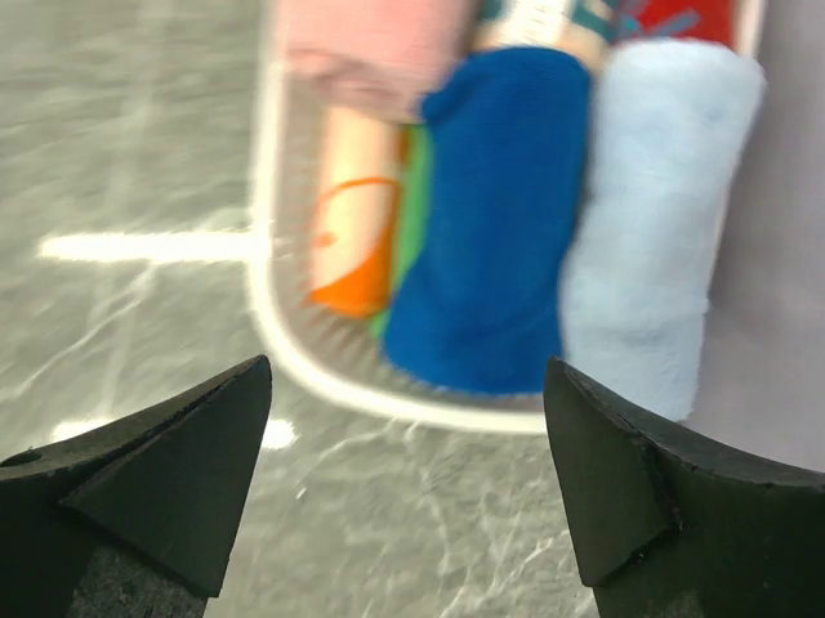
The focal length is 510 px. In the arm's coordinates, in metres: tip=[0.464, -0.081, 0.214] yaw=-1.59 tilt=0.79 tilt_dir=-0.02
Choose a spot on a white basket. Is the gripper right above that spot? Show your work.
White basket: pixel (338, 389)
Going straight down, the gripper lands at: (414, 328)
Error right in the image ≈ -0.041 m
Error up in the image ≈ -0.037 m
Image right, in the arm's axes = (cos(yaw), sin(yaw)) = (cos(-1.59), sin(-1.59)) = (-0.019, -1.000)
Image up, in the arm's axes = (-sin(yaw), cos(yaw)) = (1.000, -0.019)
Move = error right * image right + error up * image up = -0.041 * (-0.019, -1.000) + (-0.037) * (1.000, -0.019) = (-0.036, 0.042) m
Goal = tip + move = (0.464, -0.081) + (-0.036, 0.042) = (0.428, -0.039) m
Distance to move = sqrt((-0.036)^2 + 0.042^2) = 0.055 m
Lined up (within 0.02 m)? 0.055 >= 0.02, so no
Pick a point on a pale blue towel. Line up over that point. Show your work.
Pale blue towel: pixel (658, 219)
Going straight down, the gripper lands at: (414, 328)
Error right in the image ≈ 0.111 m
Error up in the image ≈ 0.050 m
Image right, in the arm's axes = (cos(yaw), sin(yaw)) = (cos(-1.59), sin(-1.59)) = (-0.019, -1.000)
Image up, in the arm's axes = (-sin(yaw), cos(yaw)) = (1.000, -0.019)
Move = error right * image right + error up * image up = 0.111 * (-0.019, -1.000) + 0.050 * (1.000, -0.019) = (0.048, -0.112) m
Goal = tip + move = (0.464, -0.081) + (0.048, -0.112) = (0.512, -0.193) m
Distance to move = sqrt(0.048^2 + (-0.112)^2) = 0.122 m
Lined up to begin with (within 0.02 m)? 0.122 >= 0.02, so no
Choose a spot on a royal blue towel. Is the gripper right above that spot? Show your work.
Royal blue towel: pixel (496, 219)
Going straight down, the gripper lands at: (414, 328)
Error right in the image ≈ 0.038 m
Error up in the image ≈ 0.051 m
Image right, in the arm's axes = (cos(yaw), sin(yaw)) = (cos(-1.59), sin(-1.59)) = (-0.019, -1.000)
Image up, in the arm's axes = (-sin(yaw), cos(yaw)) = (1.000, -0.019)
Move = error right * image right + error up * image up = 0.038 * (-0.019, -1.000) + 0.051 * (1.000, -0.019) = (0.050, -0.039) m
Goal = tip + move = (0.464, -0.081) + (0.050, -0.039) = (0.514, -0.120) m
Distance to move = sqrt(0.050^2 + (-0.039)^2) = 0.063 m
Lined up (within 0.02 m)? 0.063 >= 0.02, so no
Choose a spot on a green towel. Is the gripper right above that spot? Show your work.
Green towel: pixel (413, 193)
Going straight down, the gripper lands at: (414, 328)
Error right in the image ≈ -0.001 m
Error up in the image ≈ 0.070 m
Image right, in the arm's axes = (cos(yaw), sin(yaw)) = (cos(-1.59), sin(-1.59)) = (-0.019, -1.000)
Image up, in the arm's axes = (-sin(yaw), cos(yaw)) = (1.000, -0.019)
Move = error right * image right + error up * image up = -0.001 * (-0.019, -1.000) + 0.070 * (1.000, -0.019) = (0.070, 0.000) m
Goal = tip + move = (0.464, -0.081) + (0.070, 0.000) = (0.534, -0.081) m
Distance to move = sqrt(0.070^2 + 0.000^2) = 0.070 m
Lined up (within 0.02 m)? 0.070 >= 0.02, so no
